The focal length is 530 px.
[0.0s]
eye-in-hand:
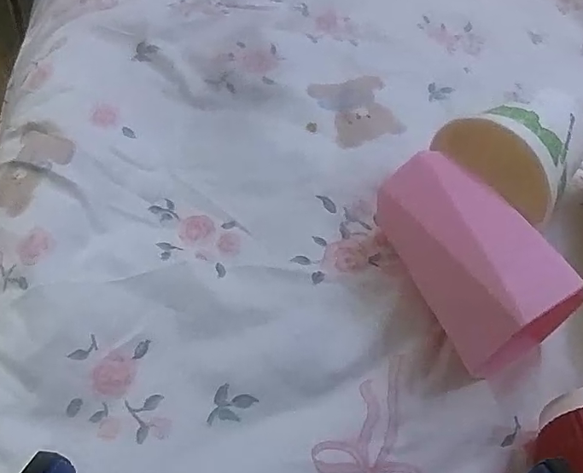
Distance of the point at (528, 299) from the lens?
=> around 18.5 cm
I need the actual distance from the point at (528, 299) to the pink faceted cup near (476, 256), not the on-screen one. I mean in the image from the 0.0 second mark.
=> around 2.8 cm
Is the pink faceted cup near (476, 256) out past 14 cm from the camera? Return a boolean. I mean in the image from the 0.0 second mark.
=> true
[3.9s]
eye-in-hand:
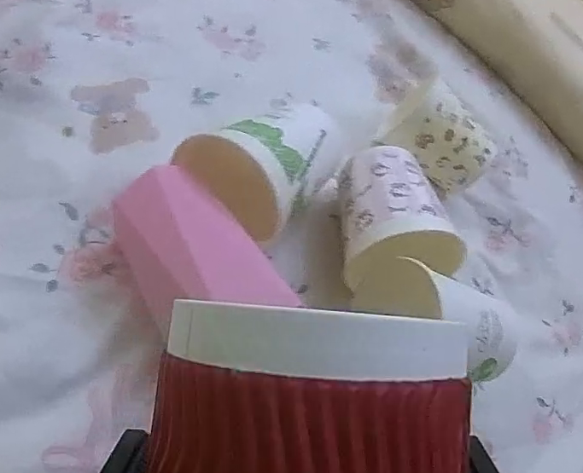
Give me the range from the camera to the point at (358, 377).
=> around 7.4 cm
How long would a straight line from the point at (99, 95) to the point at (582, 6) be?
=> around 61.2 cm
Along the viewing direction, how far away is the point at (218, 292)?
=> around 21.1 cm
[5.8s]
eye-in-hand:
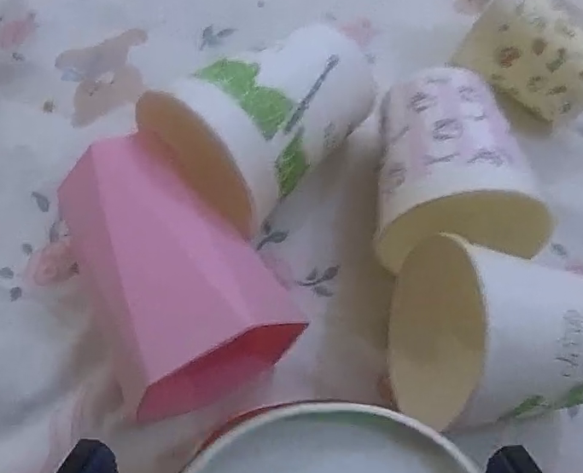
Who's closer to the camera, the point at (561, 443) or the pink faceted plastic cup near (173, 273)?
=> the pink faceted plastic cup near (173, 273)
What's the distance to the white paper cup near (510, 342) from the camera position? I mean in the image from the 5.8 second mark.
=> around 14.4 cm
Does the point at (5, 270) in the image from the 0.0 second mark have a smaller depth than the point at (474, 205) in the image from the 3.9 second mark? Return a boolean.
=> true
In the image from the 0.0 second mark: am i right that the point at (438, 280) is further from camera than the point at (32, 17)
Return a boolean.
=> false
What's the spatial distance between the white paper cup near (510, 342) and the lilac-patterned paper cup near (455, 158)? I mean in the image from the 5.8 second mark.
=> around 6.5 cm
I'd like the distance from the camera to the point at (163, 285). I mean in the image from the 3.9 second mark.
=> around 22.2 cm
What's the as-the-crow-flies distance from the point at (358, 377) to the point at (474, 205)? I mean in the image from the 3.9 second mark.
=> around 34.8 cm
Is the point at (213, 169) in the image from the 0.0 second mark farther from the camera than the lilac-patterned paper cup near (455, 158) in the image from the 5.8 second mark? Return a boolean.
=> true
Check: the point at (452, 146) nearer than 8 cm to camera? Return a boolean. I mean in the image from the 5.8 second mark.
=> false
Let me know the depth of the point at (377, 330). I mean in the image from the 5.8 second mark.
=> around 21.1 cm
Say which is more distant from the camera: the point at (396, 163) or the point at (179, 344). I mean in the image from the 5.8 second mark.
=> the point at (396, 163)
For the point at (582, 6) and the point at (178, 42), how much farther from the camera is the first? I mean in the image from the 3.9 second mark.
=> around 21.8 cm
